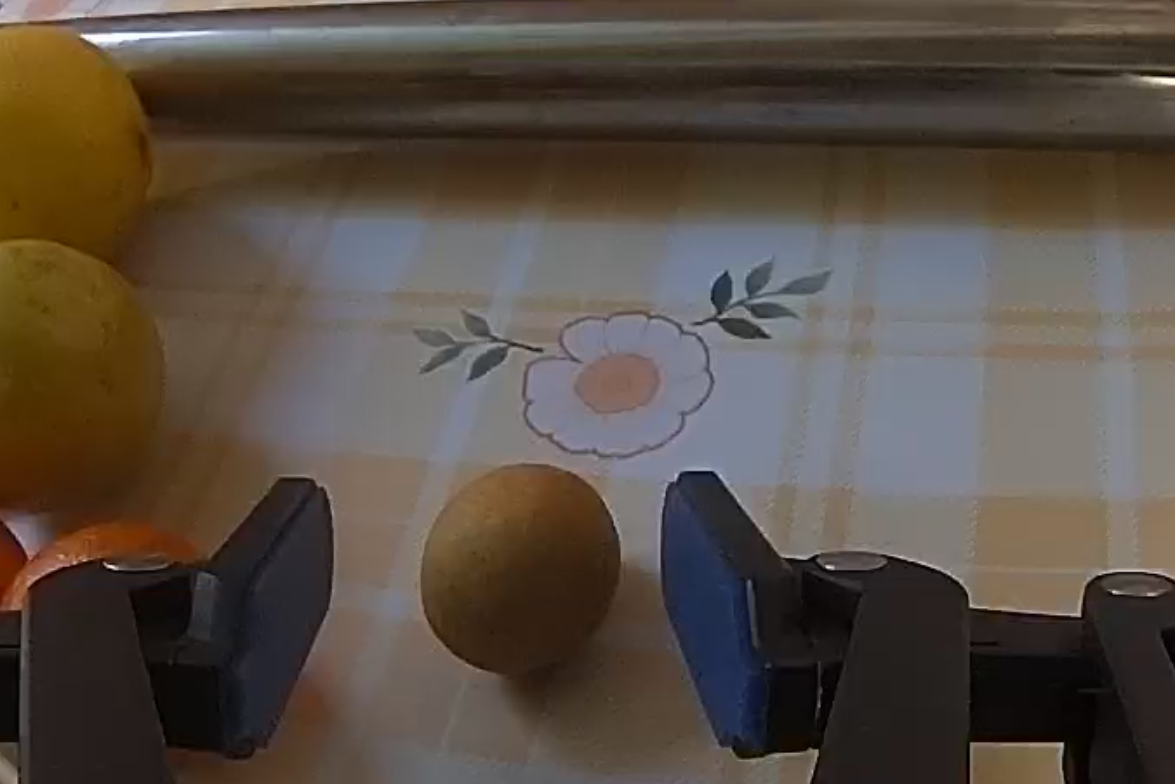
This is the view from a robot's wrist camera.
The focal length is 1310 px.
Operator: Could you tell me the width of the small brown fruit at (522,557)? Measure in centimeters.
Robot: 2.6 centimeters
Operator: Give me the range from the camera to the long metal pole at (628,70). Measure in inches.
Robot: 9.3 inches
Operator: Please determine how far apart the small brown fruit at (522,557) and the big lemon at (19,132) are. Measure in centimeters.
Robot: 12.7 centimeters
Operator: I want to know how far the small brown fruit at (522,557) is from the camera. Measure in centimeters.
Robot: 16.4 centimeters
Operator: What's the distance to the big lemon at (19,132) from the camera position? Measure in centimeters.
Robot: 22.9 centimeters
